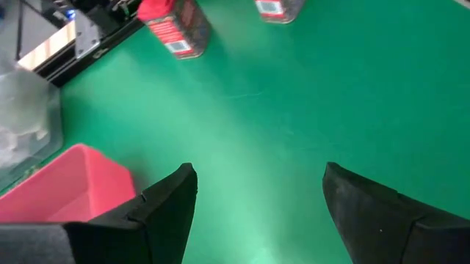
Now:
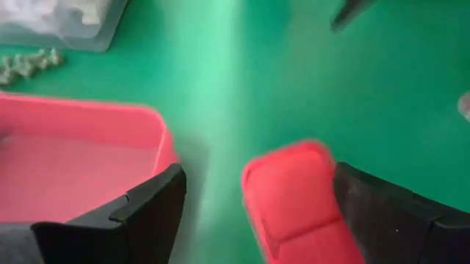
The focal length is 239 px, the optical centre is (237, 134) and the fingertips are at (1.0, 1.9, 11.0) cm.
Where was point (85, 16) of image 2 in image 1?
[38, 134]
